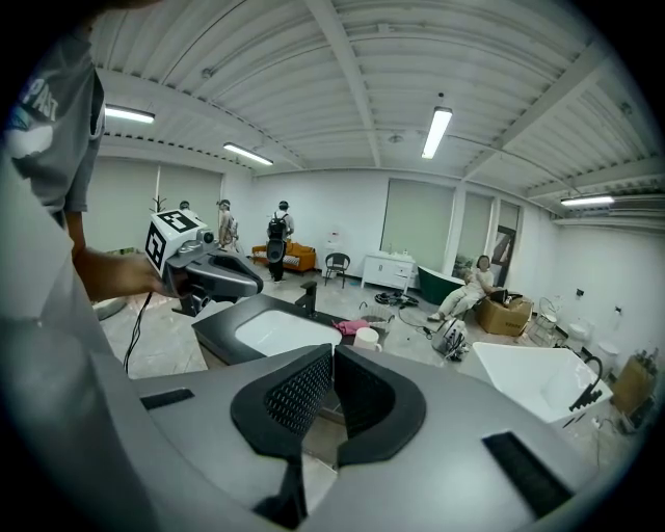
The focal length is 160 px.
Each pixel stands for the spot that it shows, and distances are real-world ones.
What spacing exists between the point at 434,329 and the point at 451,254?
1980 millimetres

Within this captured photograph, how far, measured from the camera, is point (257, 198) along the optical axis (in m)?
4.320

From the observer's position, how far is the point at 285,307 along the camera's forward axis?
0.864 metres

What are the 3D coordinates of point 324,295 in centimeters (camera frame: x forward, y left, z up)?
(281.7, 15.4, -49.6)

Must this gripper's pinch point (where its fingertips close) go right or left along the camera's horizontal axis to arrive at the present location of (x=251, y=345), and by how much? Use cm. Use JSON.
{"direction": "left", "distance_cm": 31.2}

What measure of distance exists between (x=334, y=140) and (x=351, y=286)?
2.943 metres

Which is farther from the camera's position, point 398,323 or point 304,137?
point 304,137

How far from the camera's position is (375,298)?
2837mm

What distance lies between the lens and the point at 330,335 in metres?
0.691

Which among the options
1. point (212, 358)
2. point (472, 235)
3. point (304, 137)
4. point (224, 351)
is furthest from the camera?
point (472, 235)

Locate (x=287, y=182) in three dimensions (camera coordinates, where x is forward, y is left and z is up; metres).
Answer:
(3.951, 1.269, 2.380)

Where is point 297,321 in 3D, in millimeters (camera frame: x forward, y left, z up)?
(774, 182, -274)

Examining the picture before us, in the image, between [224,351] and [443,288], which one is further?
[443,288]

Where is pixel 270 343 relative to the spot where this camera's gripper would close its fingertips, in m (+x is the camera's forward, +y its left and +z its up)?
(0.502, 0.259, -0.267)

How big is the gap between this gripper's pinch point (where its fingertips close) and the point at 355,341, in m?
0.494

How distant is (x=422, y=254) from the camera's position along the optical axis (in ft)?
11.034

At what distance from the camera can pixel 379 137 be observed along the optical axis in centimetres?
214.0

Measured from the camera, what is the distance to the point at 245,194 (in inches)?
165.50

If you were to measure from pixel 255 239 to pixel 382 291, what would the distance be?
157.87 inches

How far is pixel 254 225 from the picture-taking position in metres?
4.522

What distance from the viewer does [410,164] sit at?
276.8 cm

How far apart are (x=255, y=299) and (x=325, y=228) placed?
323.3 centimetres

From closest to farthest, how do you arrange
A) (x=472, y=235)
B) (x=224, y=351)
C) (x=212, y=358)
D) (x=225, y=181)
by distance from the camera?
(x=224, y=351) < (x=212, y=358) < (x=472, y=235) < (x=225, y=181)

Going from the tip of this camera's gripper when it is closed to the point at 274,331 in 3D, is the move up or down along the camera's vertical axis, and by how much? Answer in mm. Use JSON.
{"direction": "down", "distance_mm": 254}

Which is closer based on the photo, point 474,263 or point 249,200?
point 474,263

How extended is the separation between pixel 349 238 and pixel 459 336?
2973 millimetres

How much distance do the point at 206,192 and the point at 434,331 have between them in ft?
18.784
